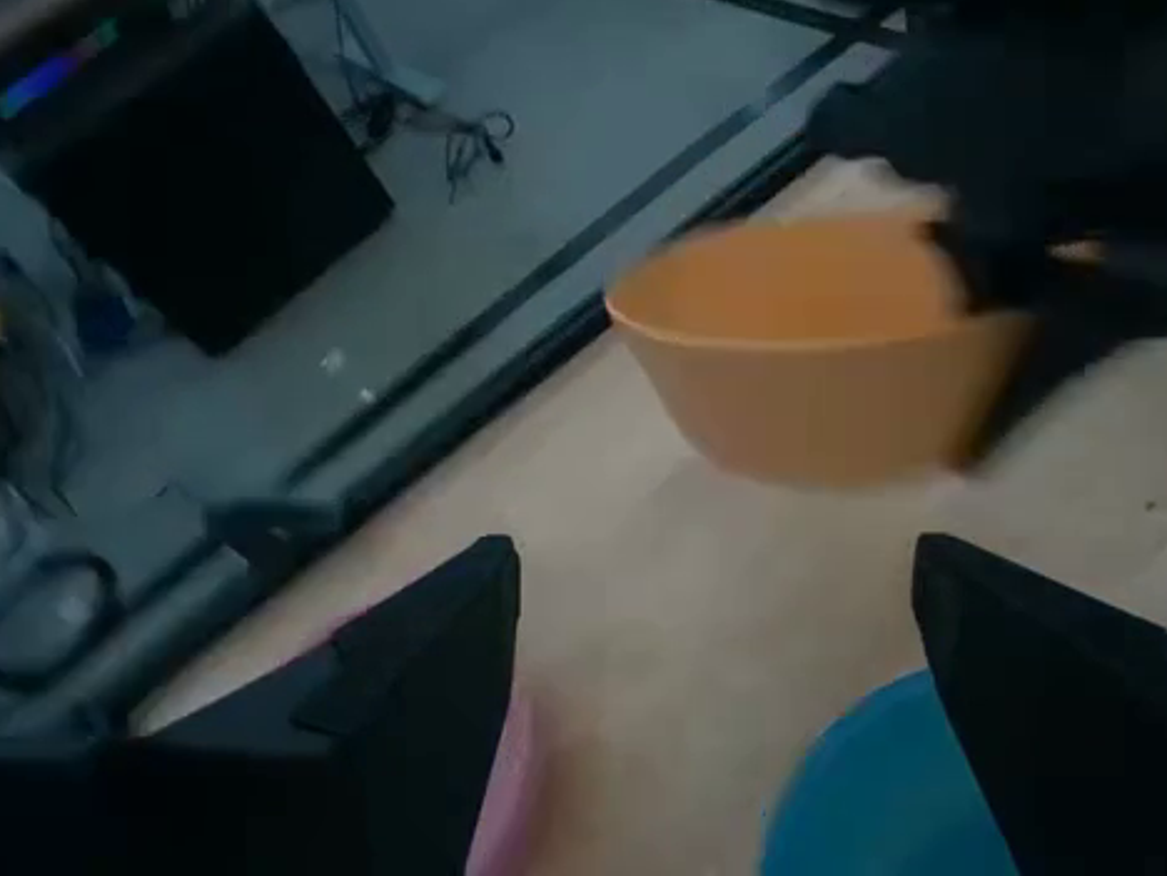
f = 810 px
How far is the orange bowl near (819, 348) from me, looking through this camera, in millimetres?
237 mm.
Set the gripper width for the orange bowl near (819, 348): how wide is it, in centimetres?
11.8 cm.
